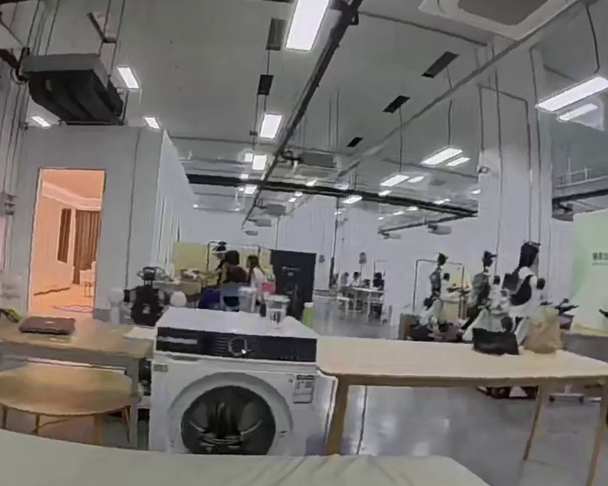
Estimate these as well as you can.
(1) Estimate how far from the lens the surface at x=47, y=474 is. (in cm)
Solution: 71.7 centimetres
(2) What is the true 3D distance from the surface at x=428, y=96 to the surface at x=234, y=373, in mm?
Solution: 8956 millimetres
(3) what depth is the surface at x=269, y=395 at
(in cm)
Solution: 142.9 centimetres
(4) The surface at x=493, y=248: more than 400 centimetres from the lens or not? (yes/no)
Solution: Yes
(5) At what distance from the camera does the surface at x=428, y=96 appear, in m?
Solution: 8.971 metres
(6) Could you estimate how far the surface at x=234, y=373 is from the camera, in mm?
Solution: 1401 millimetres
